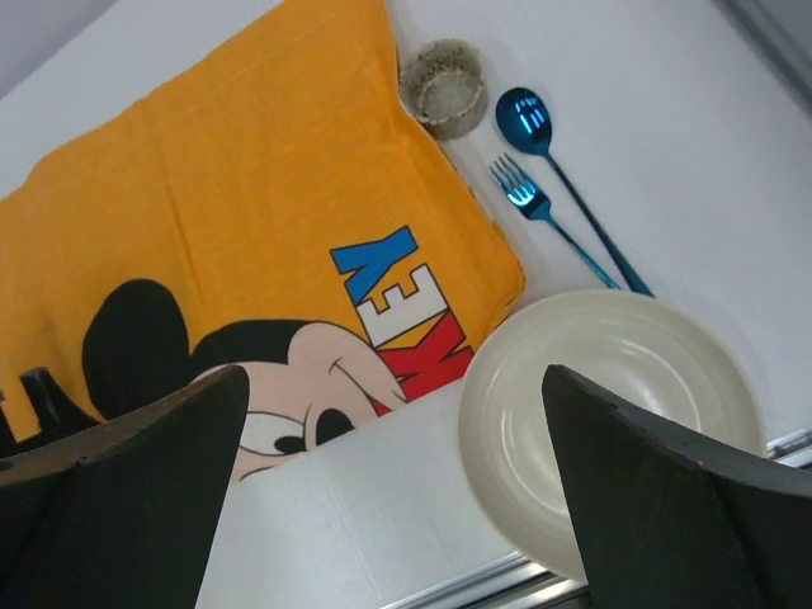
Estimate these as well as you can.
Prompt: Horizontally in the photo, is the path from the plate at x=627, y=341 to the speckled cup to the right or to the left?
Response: left

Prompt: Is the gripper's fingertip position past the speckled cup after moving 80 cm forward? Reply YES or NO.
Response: YES

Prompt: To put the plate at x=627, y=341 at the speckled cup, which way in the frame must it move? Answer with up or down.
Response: up

